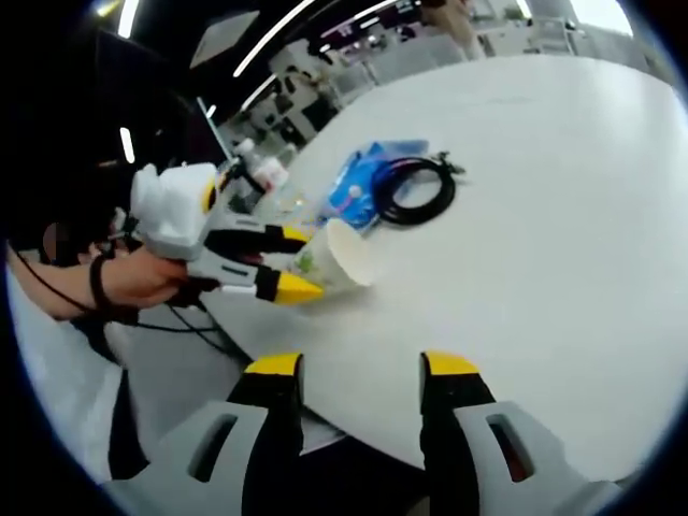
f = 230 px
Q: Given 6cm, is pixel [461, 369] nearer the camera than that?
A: No
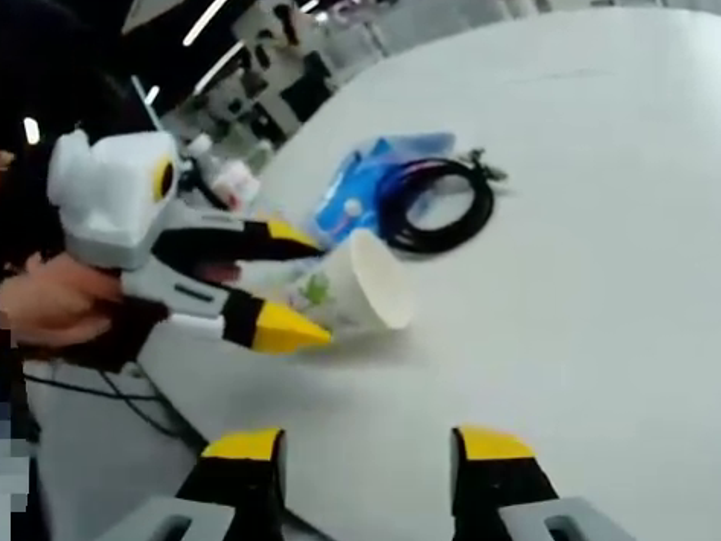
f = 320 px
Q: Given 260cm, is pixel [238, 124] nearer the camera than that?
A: No
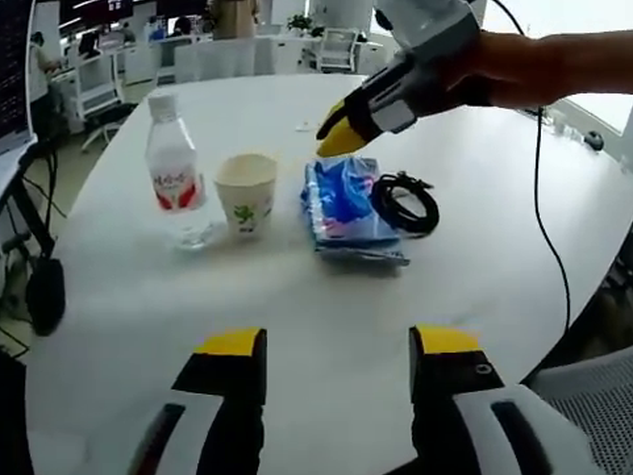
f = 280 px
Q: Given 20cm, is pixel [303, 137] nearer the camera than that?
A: No
